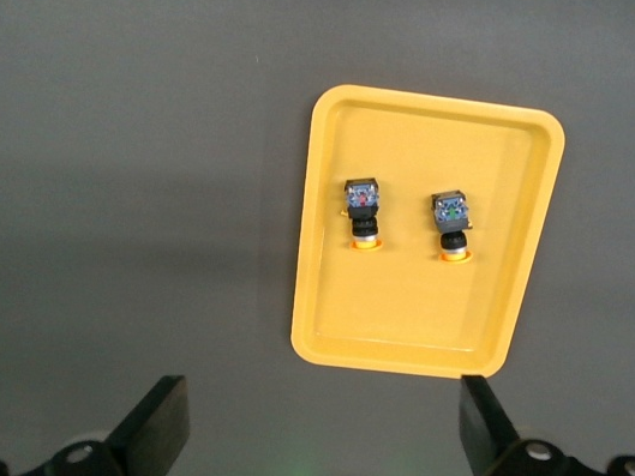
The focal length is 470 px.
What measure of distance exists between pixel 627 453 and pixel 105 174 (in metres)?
0.786

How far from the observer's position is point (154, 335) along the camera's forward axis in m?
0.610

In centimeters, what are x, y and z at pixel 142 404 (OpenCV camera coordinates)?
(-4.9, 4.7, 13.3)

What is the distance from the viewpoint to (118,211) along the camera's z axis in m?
0.553

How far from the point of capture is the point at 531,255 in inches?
20.12

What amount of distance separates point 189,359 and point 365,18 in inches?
18.32

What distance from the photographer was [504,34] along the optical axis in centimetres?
45.8

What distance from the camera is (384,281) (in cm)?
56.3

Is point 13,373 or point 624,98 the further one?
point 13,373

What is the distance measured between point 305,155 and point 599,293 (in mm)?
397

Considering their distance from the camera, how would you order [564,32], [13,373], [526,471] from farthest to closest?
[13,373], [564,32], [526,471]

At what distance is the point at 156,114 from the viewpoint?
1.677 ft

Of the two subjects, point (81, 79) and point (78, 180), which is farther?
point (78, 180)

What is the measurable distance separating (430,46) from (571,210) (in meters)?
0.249

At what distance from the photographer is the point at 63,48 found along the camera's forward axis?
0.493m

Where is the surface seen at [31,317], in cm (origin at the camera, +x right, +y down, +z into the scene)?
(-36.2, 10.1, 61.1)

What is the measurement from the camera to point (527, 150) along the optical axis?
0.496m

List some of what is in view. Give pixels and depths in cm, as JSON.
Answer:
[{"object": "tray", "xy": [486, 287], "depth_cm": 55.8}]
